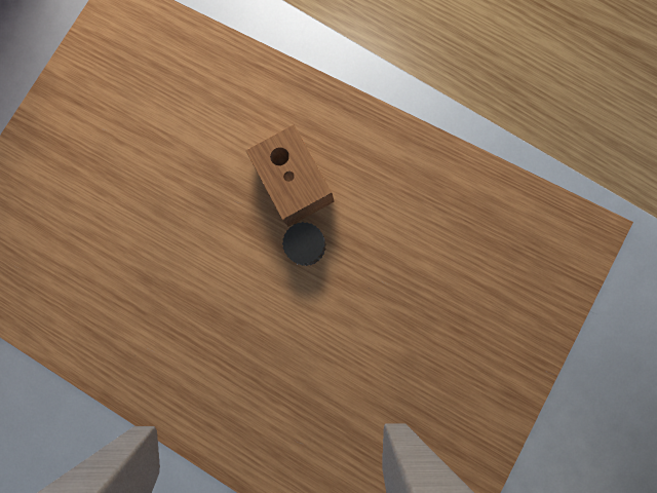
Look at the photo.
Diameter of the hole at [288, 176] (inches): 0.4
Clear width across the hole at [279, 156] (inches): 0.8
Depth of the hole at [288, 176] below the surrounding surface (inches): 0.2
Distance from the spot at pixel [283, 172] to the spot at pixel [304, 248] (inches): 3.2
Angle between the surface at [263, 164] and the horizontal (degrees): 0
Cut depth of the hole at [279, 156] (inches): 1.2
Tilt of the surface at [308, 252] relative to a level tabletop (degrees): 0
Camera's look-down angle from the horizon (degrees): 80
